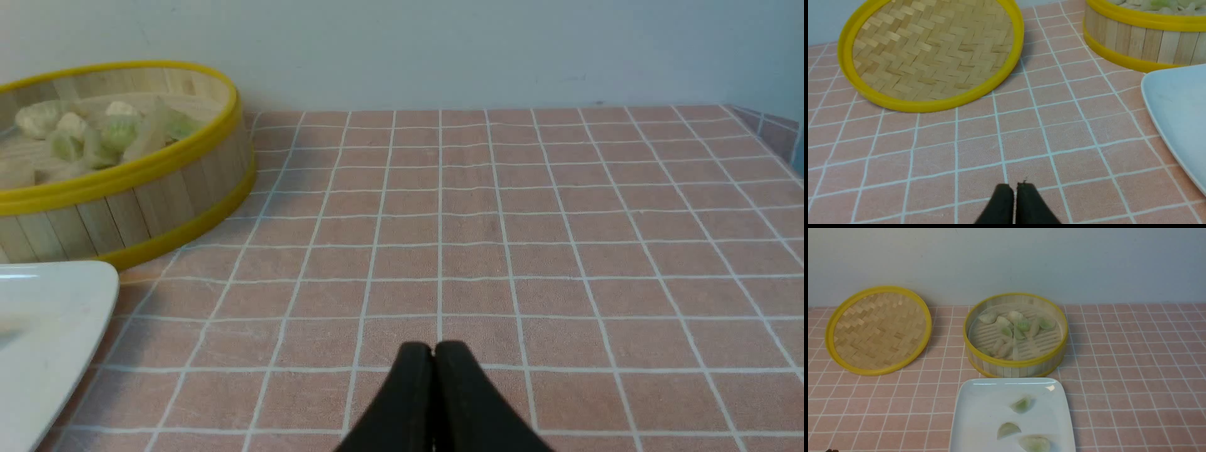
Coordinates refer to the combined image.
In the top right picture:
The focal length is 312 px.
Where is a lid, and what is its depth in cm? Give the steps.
Location: (930, 55)
Endpoints: (838, 56), (1020, 56)
Size in pixels = 1020 - 838 = 182 px
True size ≈ 23.4 cm
Distance from the camera = focal length · true size / size in pixels = 312 · 23.4 / 182 = 40.1 cm
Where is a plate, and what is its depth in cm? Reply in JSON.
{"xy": [1186, 114], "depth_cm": 31.7}
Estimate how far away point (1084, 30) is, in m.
0.463
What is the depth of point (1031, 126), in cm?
33.7
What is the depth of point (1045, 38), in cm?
48.1
